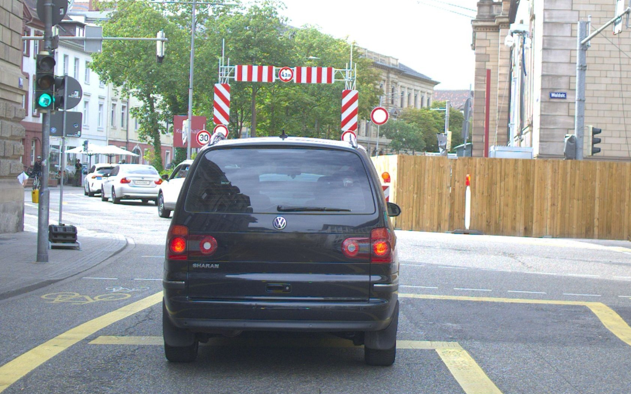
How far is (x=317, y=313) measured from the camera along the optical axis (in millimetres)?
8829

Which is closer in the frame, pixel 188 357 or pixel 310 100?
pixel 188 357

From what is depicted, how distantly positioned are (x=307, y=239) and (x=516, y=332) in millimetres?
4364

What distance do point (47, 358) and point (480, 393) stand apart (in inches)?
135

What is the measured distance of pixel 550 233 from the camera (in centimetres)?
3289

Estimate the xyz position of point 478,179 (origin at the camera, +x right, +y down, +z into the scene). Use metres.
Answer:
(4.23, -0.46, 33.20)

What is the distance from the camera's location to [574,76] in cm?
3790

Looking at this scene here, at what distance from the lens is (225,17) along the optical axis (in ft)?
236

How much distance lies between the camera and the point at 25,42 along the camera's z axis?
2675cm

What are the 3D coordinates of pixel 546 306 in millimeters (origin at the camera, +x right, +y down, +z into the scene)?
(2685, 1262, 14939)

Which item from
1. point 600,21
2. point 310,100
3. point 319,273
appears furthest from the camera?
point 310,100

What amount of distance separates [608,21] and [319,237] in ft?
101

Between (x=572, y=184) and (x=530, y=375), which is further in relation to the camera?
(x=572, y=184)

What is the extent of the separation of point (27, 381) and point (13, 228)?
17.1 metres

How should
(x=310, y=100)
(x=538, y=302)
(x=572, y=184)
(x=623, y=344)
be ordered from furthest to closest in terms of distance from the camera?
(x=310, y=100), (x=572, y=184), (x=538, y=302), (x=623, y=344)

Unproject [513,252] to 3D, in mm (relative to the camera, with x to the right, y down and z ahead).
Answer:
(3947, 1108, 25578)

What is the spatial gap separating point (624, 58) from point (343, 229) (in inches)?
1203

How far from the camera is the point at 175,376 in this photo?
912 centimetres

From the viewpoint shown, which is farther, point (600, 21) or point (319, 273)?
point (600, 21)

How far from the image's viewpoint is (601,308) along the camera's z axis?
1490cm

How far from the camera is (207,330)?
345 inches

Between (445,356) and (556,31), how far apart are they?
28.8m

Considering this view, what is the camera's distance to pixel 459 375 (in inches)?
378
